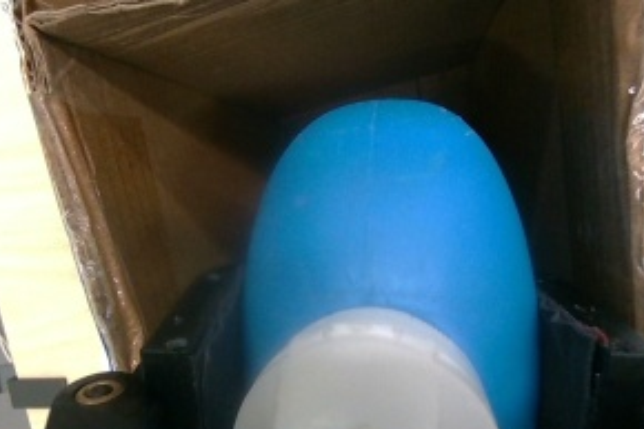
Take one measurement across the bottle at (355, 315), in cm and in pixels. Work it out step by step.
Real span ≈ 5.1 cm
Endpoints: (244, 314), (535, 318)
Span in pixels = √((535 - 244)² + (318 - 314)²) = 291 px
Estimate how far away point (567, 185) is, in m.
0.100
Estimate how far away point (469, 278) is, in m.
0.079
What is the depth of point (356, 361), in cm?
6.3
